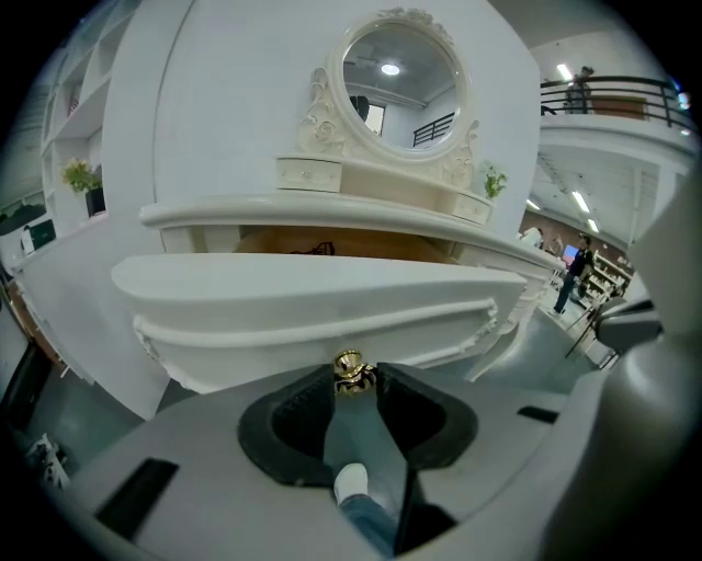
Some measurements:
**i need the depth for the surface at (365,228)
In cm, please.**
17.5

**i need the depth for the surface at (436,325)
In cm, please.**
11.8

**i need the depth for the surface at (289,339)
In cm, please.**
9.0

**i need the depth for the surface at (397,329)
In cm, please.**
10.9

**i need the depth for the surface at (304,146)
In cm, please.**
41.5

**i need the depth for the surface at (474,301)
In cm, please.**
11.8

